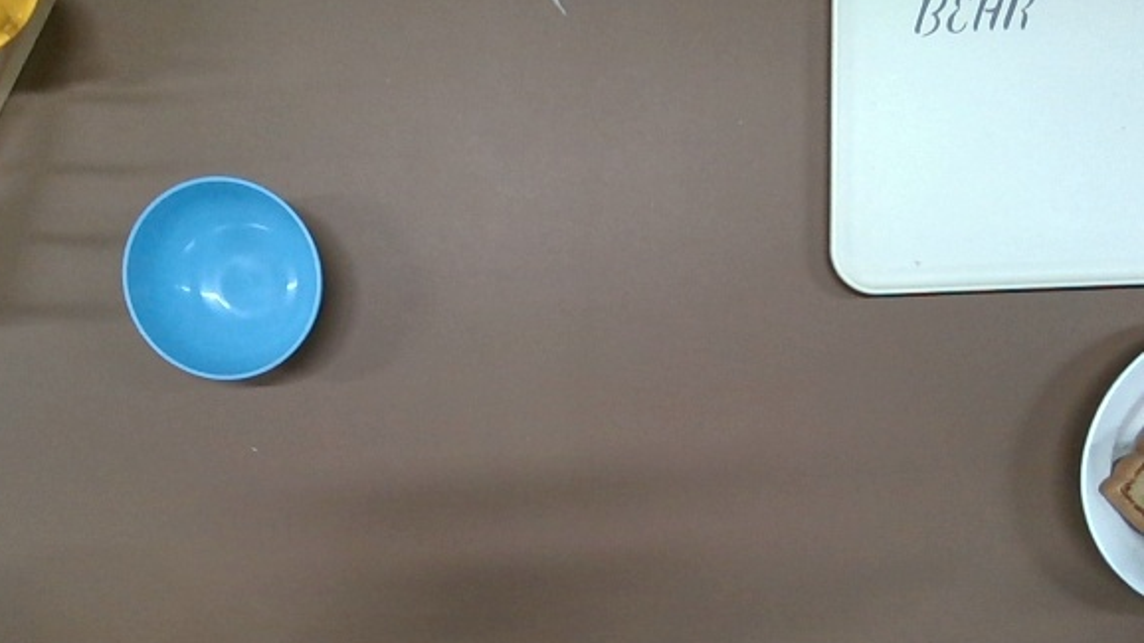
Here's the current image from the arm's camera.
With the bowl at (222, 266) as the reference, is the white plate at (1101, 523) down or up on screen?
[1] down
[2] up
[1] down
Which way, left or right, should the cream bear-print tray at (988, 40) be dragged across the image to reach the bowl at (222, 266)?
[1] right
[2] left
[2] left
Someone wants to drag the bowl at (222, 266) to the white plate at (1101, 523). Do they drag it right or left in the picture?
[1] right
[2] left
[1] right
I'm curious, is the bowl at (222, 266) narrower than 30 cm?
[1] Yes
[2] No
[1] Yes
